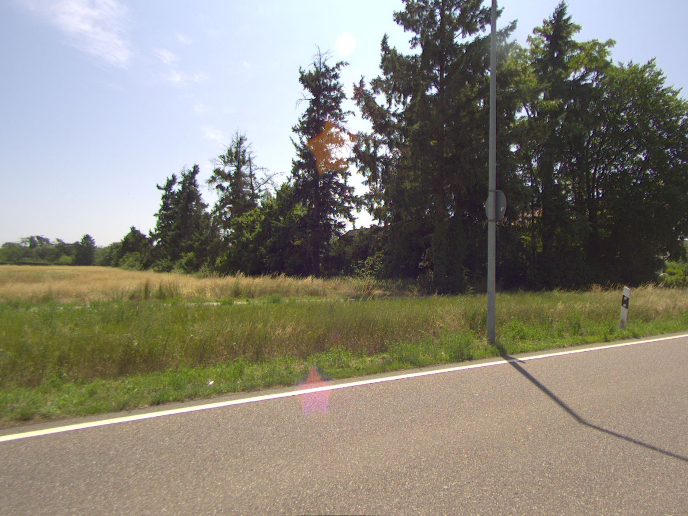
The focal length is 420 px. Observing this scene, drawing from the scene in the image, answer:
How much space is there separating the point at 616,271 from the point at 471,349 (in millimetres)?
34082

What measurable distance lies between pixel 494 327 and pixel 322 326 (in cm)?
417

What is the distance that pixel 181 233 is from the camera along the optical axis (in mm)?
73931

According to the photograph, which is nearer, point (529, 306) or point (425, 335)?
point (425, 335)

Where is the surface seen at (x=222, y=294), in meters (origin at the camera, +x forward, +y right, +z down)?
(19.69, -5.71, 1.65)

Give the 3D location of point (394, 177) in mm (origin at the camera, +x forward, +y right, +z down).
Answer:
(27394, 3281, -4967)

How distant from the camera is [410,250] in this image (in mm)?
35312

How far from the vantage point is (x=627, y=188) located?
29.7 meters

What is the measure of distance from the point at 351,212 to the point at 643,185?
24868 mm

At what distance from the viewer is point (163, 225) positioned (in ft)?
260

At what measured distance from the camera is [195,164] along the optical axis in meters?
76.6

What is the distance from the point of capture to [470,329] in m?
8.31

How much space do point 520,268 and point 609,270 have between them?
330 inches

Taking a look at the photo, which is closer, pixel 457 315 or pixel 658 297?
pixel 457 315

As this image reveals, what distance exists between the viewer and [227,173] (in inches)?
2162

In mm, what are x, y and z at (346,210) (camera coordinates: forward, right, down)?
(43847, 248, -4778)

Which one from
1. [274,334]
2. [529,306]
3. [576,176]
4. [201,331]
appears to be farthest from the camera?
[576,176]

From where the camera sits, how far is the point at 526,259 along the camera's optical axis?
104ft

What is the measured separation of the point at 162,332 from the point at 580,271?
33048 millimetres

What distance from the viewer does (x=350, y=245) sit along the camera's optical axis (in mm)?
42373

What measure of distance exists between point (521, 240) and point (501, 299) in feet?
71.0

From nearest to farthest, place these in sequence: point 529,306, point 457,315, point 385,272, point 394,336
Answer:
point 394,336 < point 457,315 < point 529,306 < point 385,272

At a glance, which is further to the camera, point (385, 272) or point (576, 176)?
point (385, 272)
